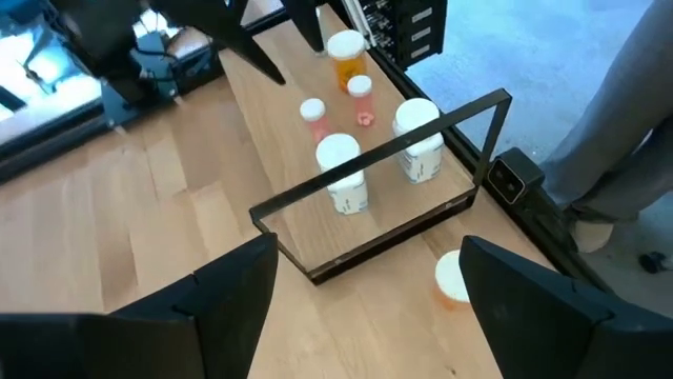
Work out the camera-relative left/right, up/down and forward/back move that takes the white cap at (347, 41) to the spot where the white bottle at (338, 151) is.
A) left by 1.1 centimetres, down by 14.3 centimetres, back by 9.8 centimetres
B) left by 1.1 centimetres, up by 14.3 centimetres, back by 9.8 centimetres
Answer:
A
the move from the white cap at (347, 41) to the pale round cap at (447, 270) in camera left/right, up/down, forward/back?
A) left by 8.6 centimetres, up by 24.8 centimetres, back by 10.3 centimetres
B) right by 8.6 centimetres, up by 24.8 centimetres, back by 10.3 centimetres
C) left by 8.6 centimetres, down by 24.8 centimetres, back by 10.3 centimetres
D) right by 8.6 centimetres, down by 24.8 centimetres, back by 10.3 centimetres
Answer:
D
